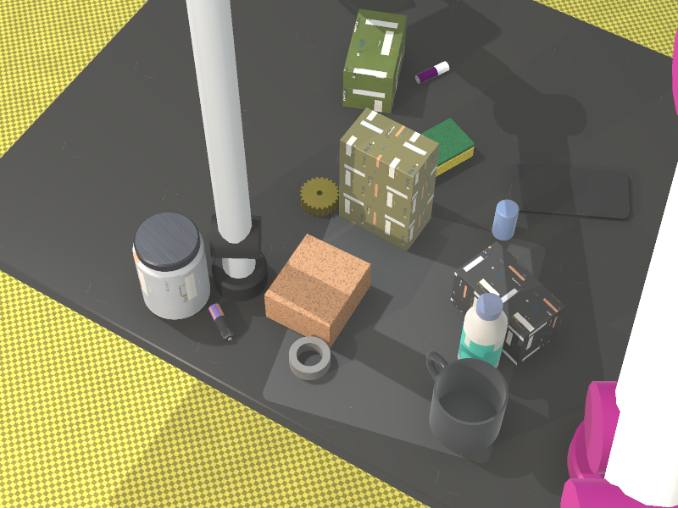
Give me the depth of the jar at (x=171, y=265).
Options: 0.8 m | 1.5 m | 0.4 m | 2.7 m
Answer: 1.5 m
what is distance of the surface at (x=86, y=345) to the camera
Options: 2.3 m | 1.2 m
Answer: 2.3 m
If you stretched a string from the surface at (x=156, y=215) straight to the box at (x=386, y=178), how long would it be?
Options: 0.5 m | 0.8 m | 0.3 m
Answer: 0.3 m
Please tell me the depth of the surface at (x=156, y=215) as seen from the camera.
Options: 1.5 m | 0.7 m | 0.1 m | 0.3 m
Answer: 1.5 m
Which of the surface at (x=467, y=440) and the surface at (x=253, y=196) is at the front, depth-wise?
Options: the surface at (x=253, y=196) | the surface at (x=467, y=440)
Answer: the surface at (x=467, y=440)
If I'm looking through this camera, how far away is the box at (x=386, y=178)?
Options: 2.2 m | 1.5 m | 0.7 m | 1.0 m
Answer: 1.5 m
